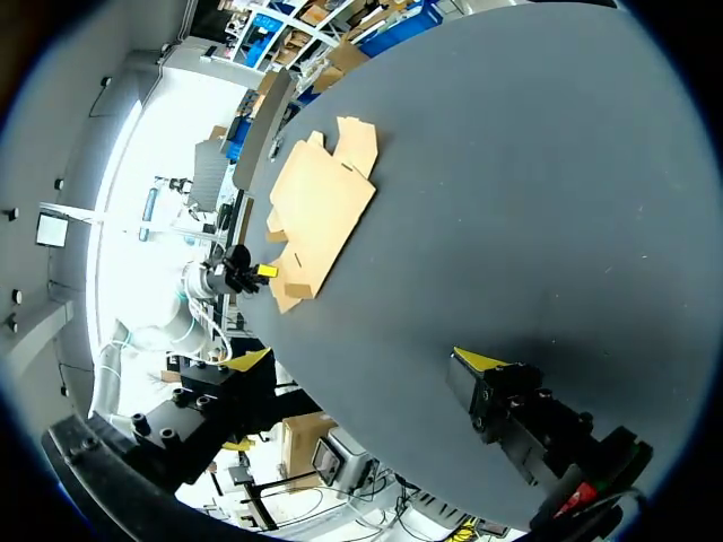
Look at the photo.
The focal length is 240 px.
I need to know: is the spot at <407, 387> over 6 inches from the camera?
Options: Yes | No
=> Yes
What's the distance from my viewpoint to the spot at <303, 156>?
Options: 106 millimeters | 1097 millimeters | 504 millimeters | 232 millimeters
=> 504 millimeters
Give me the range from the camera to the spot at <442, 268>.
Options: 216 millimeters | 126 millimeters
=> 216 millimeters
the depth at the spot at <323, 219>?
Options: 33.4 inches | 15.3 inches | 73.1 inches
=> 15.3 inches
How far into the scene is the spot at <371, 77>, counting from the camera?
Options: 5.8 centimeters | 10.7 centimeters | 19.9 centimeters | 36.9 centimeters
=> 36.9 centimeters
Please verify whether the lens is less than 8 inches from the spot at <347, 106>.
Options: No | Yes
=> No
